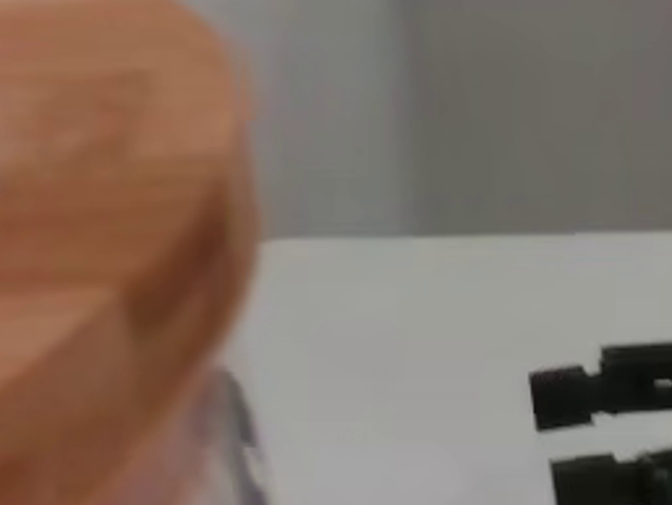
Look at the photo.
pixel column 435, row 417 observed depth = 594mm
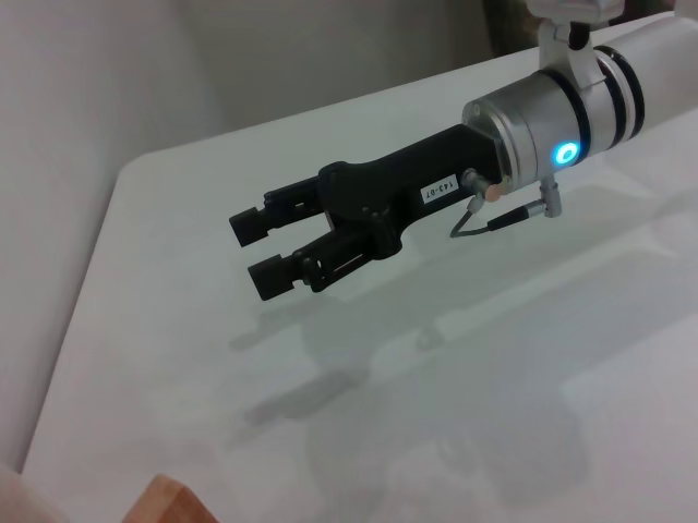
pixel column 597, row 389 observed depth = 345mm
